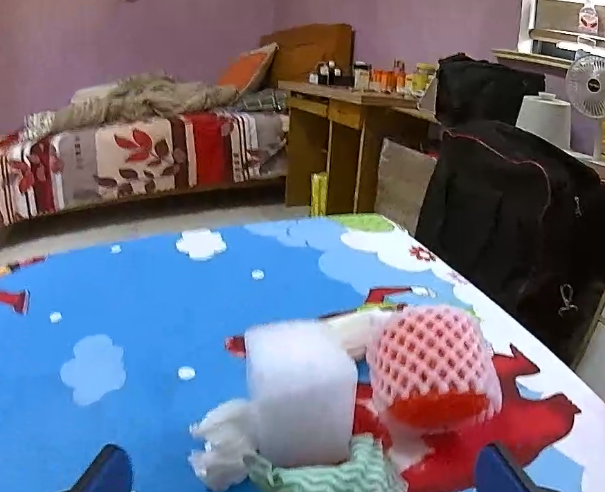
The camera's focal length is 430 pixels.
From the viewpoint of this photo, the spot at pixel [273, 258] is 47 cm away.
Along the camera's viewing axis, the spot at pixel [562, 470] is 21 cm out.
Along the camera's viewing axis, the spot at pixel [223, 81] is 318 cm out.
